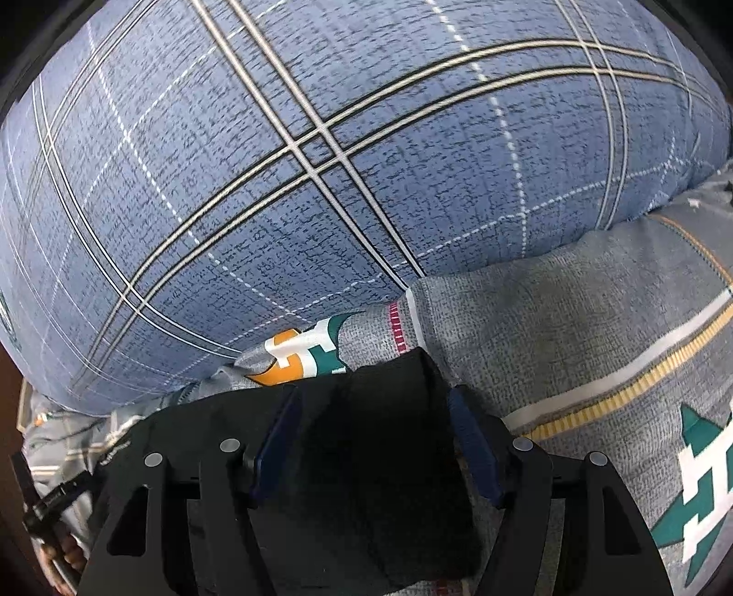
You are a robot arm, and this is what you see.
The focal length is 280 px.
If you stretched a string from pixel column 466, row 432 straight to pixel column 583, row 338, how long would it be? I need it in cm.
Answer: about 7.2 cm
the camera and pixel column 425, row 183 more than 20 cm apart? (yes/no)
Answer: no
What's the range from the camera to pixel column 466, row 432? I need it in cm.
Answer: about 9.1 cm
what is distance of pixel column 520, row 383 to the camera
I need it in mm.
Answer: about 106 mm
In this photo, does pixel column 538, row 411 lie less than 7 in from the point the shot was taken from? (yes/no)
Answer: yes
